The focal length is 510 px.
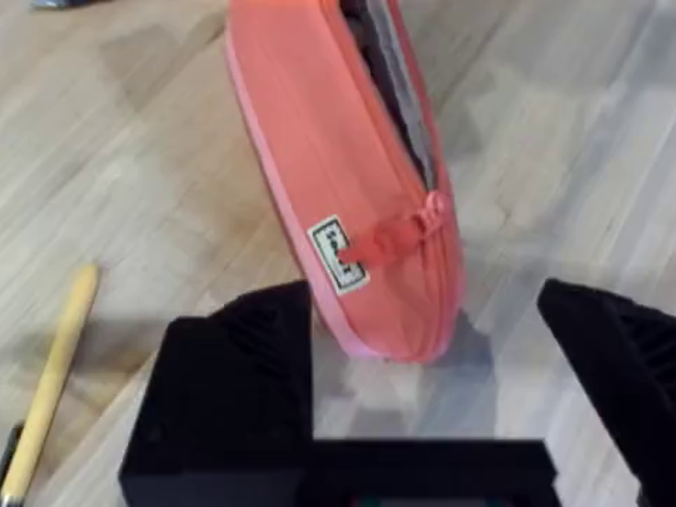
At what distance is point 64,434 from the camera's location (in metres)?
0.236

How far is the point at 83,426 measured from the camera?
0.785 ft

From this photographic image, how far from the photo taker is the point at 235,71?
0.962ft

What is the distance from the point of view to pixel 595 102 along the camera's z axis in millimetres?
377

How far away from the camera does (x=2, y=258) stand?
24.6cm

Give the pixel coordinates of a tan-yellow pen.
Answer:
[47,380]

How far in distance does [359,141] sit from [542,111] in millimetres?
201

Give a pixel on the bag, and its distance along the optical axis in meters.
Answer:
(348, 168), 0.226 meters

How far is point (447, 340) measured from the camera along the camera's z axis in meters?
0.237

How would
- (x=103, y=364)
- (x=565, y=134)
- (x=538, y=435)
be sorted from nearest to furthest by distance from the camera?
(x=103, y=364) < (x=538, y=435) < (x=565, y=134)

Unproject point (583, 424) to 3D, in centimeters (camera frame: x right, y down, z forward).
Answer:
(14.7, 10.2, 31.4)

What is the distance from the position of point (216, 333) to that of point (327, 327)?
157mm

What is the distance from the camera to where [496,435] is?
0.297m

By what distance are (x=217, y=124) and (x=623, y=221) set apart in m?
0.276

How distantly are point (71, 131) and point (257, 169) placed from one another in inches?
3.99

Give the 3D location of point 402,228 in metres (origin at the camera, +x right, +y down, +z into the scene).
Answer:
(0.026, -0.010, 0.208)

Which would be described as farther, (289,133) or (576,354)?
(289,133)

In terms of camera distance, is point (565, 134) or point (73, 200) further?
point (565, 134)

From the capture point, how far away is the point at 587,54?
386 mm
